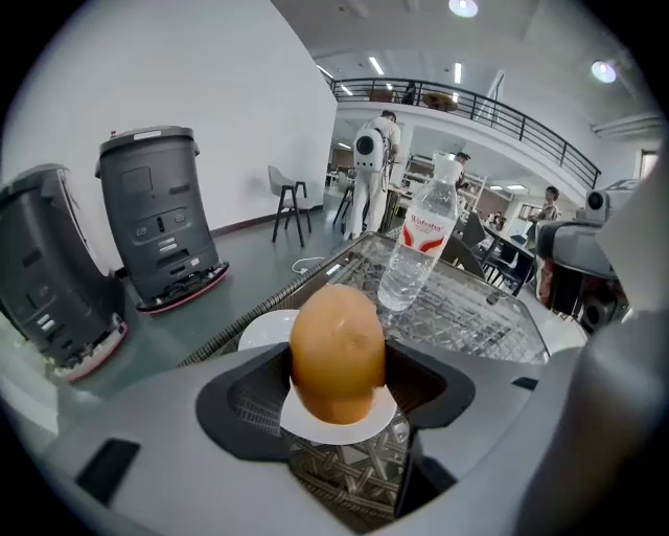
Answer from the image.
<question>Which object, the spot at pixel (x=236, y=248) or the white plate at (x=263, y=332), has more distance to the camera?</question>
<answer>That would be the spot at pixel (x=236, y=248).</answer>
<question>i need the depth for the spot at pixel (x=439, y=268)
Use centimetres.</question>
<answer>Estimated at 40.1 centimetres.</answer>
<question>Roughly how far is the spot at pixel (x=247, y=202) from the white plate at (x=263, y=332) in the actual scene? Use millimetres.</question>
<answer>They're about 2034 millimetres apart.</answer>
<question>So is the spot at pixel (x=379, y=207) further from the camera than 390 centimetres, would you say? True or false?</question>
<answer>False.</answer>
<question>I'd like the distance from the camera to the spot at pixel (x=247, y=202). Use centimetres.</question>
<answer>About 171.8 centimetres.</answer>
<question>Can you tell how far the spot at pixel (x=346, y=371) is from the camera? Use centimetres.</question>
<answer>It's about 6.4 centimetres away.</answer>
